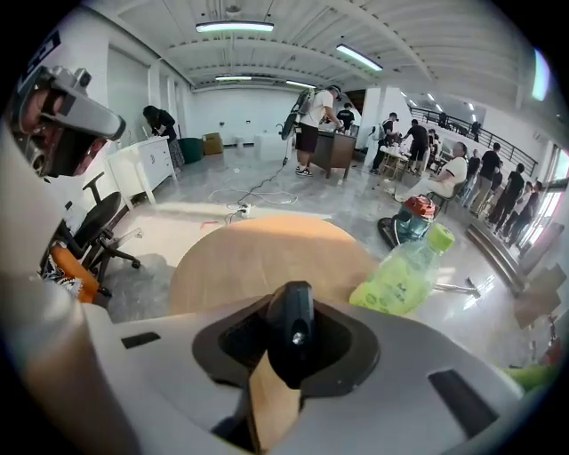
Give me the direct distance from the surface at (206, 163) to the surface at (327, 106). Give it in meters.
From the surface at (206, 163) to the surface at (327, 106) it is 2.89 meters.

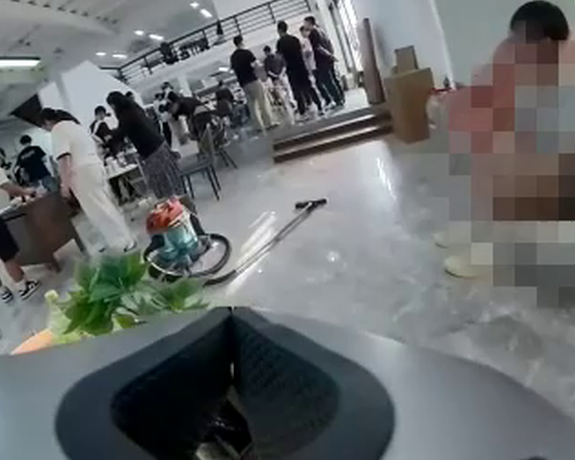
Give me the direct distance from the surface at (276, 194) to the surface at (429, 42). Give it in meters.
From the surface at (276, 194) to the surface at (429, 42) it is 2.32 meters.

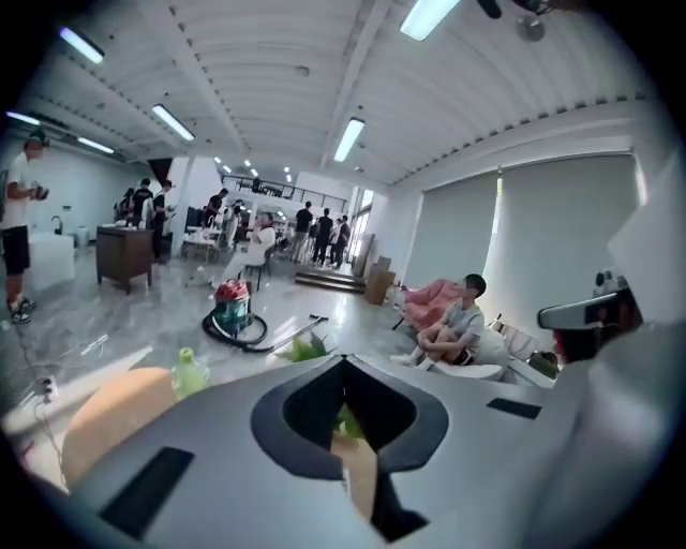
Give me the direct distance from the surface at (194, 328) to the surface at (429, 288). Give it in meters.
From the surface at (194, 328) to the surface at (429, 288) it is 2.84 meters.

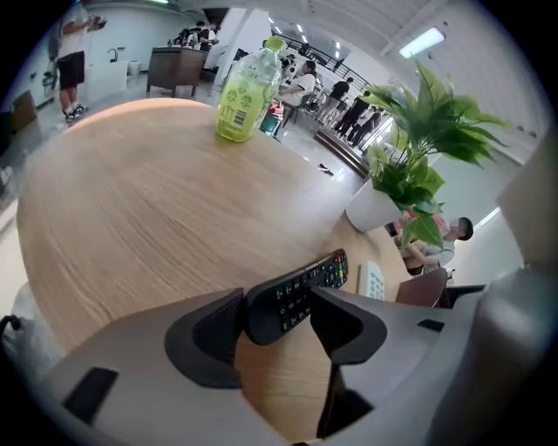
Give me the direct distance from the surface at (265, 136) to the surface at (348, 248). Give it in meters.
From the surface at (265, 136) to the surface at (348, 248) it is 0.33 meters.

